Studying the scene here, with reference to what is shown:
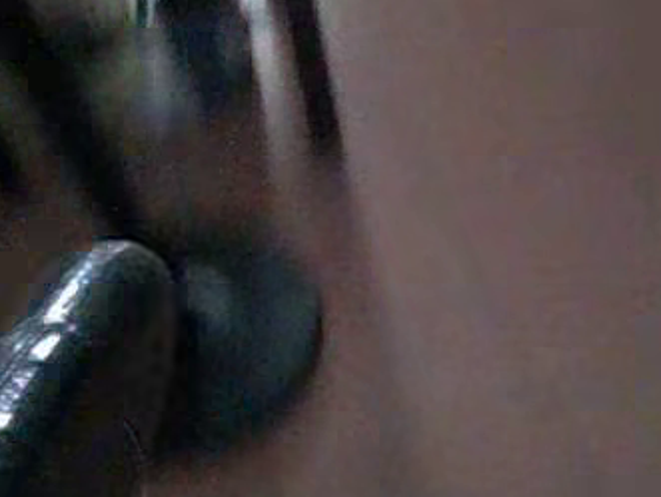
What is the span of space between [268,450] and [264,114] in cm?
42.2

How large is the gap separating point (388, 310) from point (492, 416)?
15.5cm

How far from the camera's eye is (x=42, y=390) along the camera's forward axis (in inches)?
2.83

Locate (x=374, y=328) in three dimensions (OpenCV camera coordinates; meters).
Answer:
(0.047, 0.083, 0.855)

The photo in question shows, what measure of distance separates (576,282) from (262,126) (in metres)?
0.425

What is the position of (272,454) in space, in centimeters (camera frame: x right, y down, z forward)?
(-5.7, 20.4, 81.6)

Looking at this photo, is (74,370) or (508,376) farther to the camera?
(508,376)

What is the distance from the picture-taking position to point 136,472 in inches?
3.68

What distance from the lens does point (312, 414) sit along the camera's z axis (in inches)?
32.55

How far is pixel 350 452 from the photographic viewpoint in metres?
0.804

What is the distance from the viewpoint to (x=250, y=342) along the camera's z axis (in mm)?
841

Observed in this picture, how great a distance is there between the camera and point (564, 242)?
0.864m

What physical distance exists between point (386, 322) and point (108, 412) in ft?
2.564

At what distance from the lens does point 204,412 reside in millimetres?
825

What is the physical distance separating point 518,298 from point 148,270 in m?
0.778

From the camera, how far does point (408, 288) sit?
0.870 m

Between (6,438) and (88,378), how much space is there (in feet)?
0.036

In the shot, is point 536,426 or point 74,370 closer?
point 74,370

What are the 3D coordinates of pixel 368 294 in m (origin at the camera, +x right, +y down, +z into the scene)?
(0.042, 0.049, 0.874)

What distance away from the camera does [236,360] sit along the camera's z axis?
834mm
